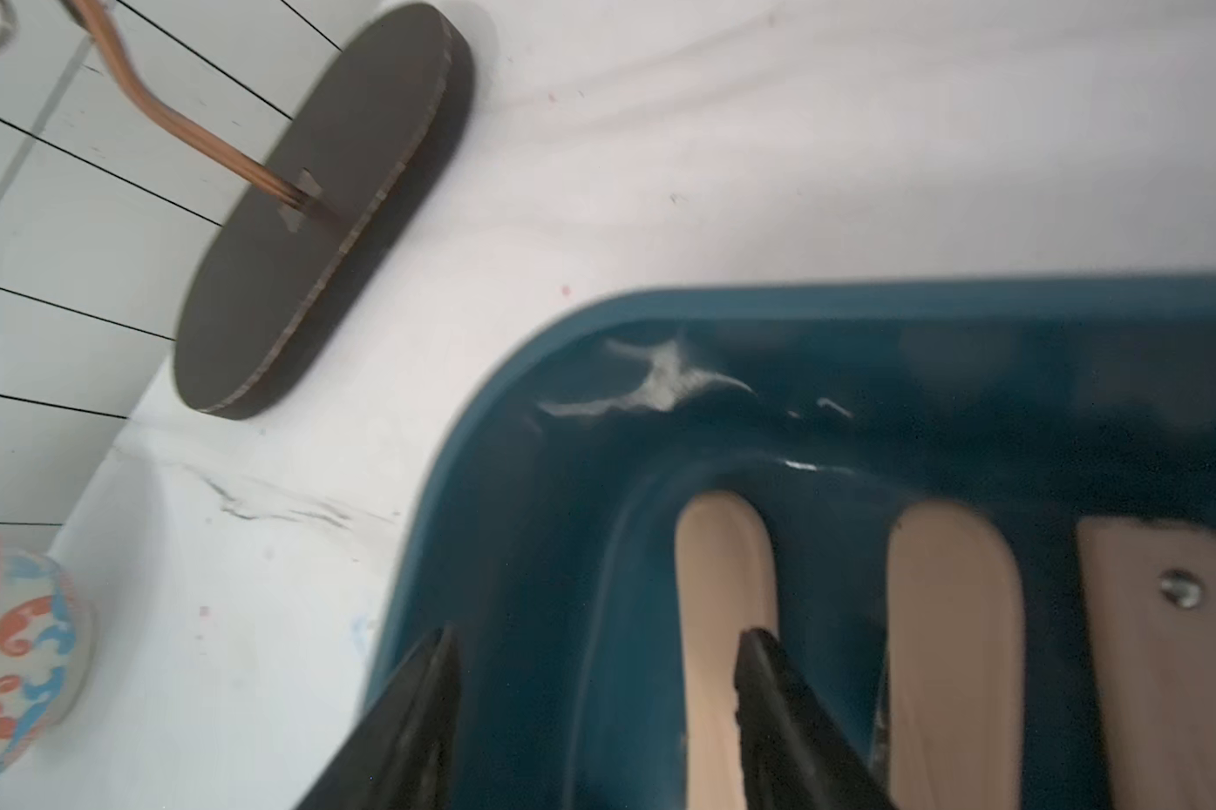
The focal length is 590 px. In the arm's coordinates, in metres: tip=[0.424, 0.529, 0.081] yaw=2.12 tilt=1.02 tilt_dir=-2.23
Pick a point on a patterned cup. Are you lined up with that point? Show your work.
Patterned cup: pixel (23, 666)
Going straight down, the gripper lands at: (701, 657)
Offset right in the picture ≈ -0.308 m
Offset up in the picture ≈ -0.009 m
Picture right, in the arm's axes = (cos(yaw), sin(yaw)) = (cos(2.12), sin(2.12)) = (-0.522, 0.853)
Picture up, in the arm's axes = (-sin(yaw), cos(yaw)) = (-0.853, -0.522)
Move = offset right × picture right + offset up × picture up = -0.308 × (-0.522, 0.853) + (-0.009) × (-0.853, -0.522) = (0.168, -0.258) m
Target = tip + move = (0.424, 0.529) + (0.168, -0.258) = (0.592, 0.271) m
Distance to move = √(0.168² + (-0.258)²) = 0.308 m
Lined up (within 0.02 m)? 0.308 ≥ 0.02, so no
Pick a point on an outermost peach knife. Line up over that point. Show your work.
Outermost peach knife: pixel (723, 574)
Going straight down, the gripper lands at: (701, 657)
Offset right in the picture ≈ 0.007 m
Offset up in the picture ≈ 0.016 m
Picture right, in the arm's axes = (cos(yaw), sin(yaw)) = (cos(2.12), sin(2.12)) = (-0.522, 0.853)
Picture up, in the arm's axes = (-sin(yaw), cos(yaw)) = (-0.853, -0.522)
Move = offset right × picture right + offset up × picture up = 0.007 × (-0.522, 0.853) + 0.016 × (-0.853, -0.522) = (-0.017, -0.002) m
Target = tip + move = (0.424, 0.529) + (-0.017, -0.002) = (0.407, 0.527) m
Distance to move = √((-0.017)² + (-0.002)²) = 0.017 m
Lined up to begin with (within 0.02 m)? 0.017 < 0.02, so yes
